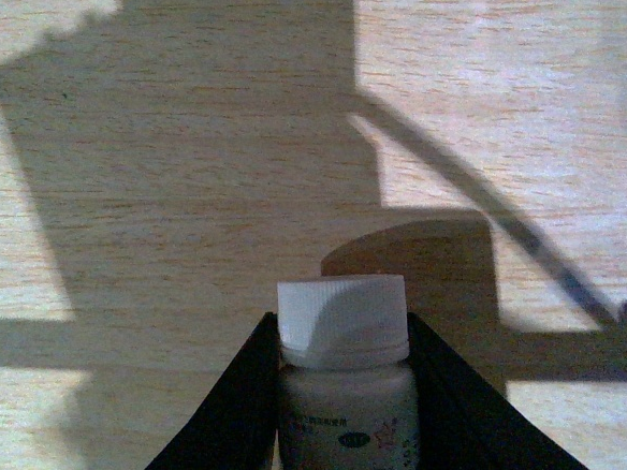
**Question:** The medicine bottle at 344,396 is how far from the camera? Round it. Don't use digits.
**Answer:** three inches

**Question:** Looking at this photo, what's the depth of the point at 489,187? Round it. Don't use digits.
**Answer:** four inches

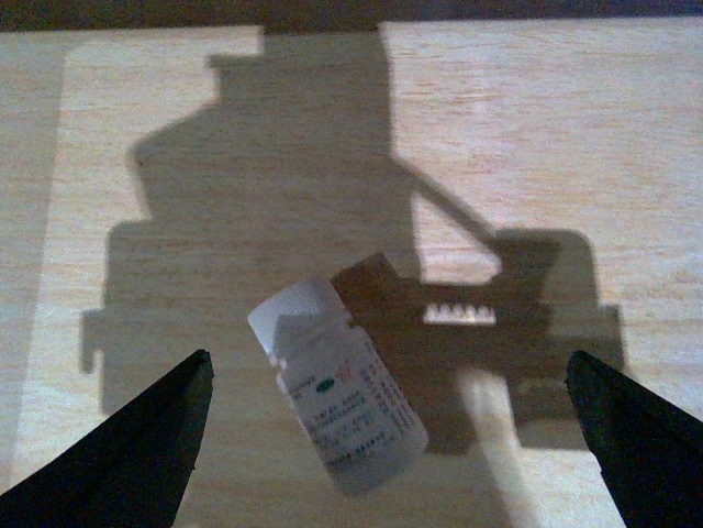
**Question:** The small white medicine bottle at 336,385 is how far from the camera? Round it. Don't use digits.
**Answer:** four inches

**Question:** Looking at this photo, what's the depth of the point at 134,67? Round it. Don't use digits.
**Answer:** six inches

